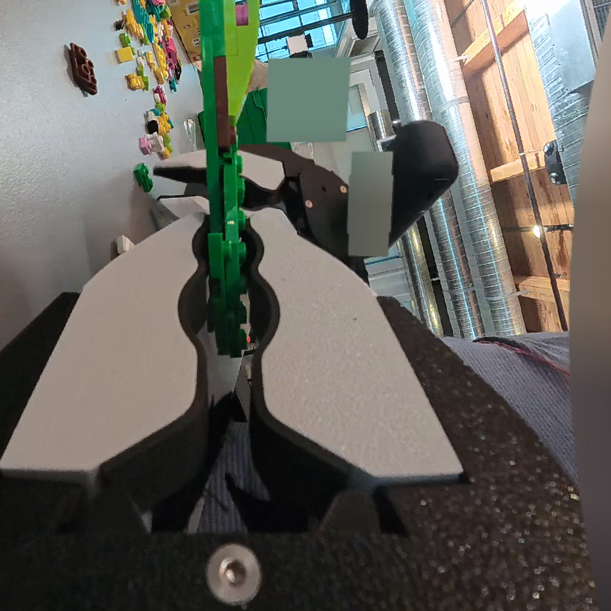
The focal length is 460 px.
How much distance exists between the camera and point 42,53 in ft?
0.472

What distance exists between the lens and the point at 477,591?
0.056 m

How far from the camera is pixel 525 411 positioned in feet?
0.987

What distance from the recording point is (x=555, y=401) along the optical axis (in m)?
0.311

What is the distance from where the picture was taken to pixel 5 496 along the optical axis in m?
0.058

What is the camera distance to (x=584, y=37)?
98.82 inches

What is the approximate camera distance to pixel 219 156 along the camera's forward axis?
0.377 feet
